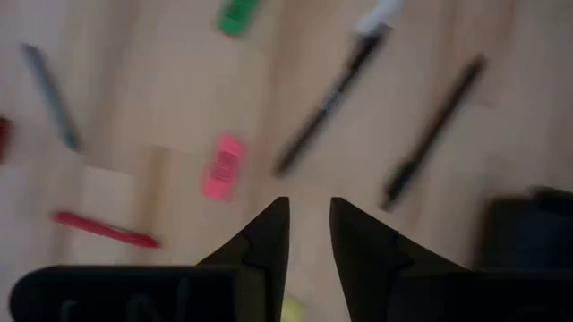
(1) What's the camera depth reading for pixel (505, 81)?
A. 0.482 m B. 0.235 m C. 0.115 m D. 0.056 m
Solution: B.
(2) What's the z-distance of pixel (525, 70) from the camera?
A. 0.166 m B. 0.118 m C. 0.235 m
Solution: C.
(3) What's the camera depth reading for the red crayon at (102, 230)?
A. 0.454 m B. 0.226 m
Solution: B.
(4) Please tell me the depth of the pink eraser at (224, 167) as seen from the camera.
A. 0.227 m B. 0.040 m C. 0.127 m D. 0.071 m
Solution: A.
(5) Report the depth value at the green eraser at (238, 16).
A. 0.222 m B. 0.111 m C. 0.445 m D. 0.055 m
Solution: A.
